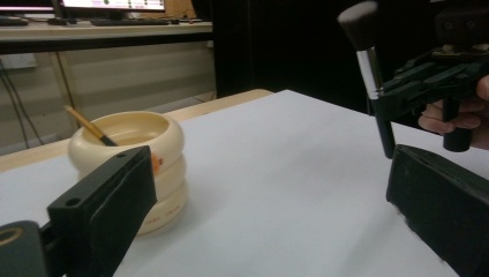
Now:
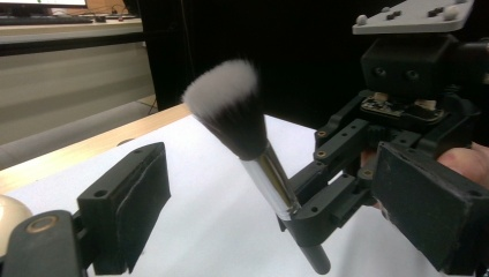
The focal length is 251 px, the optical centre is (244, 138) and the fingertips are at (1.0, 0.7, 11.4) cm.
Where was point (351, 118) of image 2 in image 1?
[422, 61]
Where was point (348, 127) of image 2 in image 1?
[420, 66]
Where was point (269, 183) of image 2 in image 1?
[369, 68]
